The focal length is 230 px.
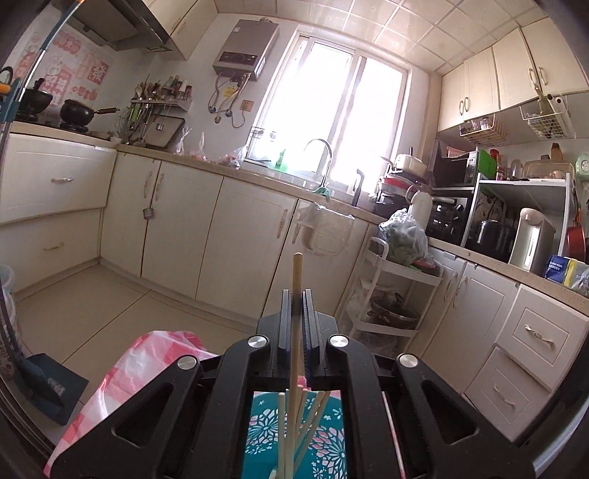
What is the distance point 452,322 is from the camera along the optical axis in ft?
2.395

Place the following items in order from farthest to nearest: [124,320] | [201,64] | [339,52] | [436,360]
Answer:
[339,52] → [201,64] → [124,320] → [436,360]

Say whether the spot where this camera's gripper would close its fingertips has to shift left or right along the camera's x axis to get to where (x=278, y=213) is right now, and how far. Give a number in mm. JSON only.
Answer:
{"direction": "left", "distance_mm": 67}

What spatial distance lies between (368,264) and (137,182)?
124.2 centimetres

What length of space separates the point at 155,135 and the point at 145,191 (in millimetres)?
618

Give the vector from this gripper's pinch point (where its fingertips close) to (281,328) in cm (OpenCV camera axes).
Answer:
(-0.4, 0.2, -4.1)

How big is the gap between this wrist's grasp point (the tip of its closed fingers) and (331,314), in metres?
1.083

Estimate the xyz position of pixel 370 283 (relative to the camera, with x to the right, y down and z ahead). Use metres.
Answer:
(0.327, 0.186, 0.904)

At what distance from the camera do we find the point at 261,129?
59.20 inches

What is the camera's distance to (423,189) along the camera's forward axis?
1156mm

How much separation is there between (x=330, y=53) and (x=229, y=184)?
1579 millimetres

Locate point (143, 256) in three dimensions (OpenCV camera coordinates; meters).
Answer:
(-0.837, 0.095, 1.065)

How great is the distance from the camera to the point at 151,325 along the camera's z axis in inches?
33.77

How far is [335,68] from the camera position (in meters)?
1.495

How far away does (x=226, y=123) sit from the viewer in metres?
1.447

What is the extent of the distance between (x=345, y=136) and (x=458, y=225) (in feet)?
3.448

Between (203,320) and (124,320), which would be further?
(203,320)

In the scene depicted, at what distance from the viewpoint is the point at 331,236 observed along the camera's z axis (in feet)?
3.078

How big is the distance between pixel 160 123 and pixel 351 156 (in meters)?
1.468

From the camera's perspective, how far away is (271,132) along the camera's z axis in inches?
60.15

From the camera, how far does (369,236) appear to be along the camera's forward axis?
3.540ft

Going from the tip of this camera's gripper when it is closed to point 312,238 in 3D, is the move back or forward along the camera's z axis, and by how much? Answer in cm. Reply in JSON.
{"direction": "forward", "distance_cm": 81.6}

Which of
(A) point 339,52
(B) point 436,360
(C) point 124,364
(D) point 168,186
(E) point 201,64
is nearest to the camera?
(C) point 124,364

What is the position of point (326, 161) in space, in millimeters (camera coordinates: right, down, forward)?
(247, -568, 1583)

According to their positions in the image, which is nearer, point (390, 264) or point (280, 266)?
point (390, 264)

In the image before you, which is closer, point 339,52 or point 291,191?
point 291,191

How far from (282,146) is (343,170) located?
0.491 meters
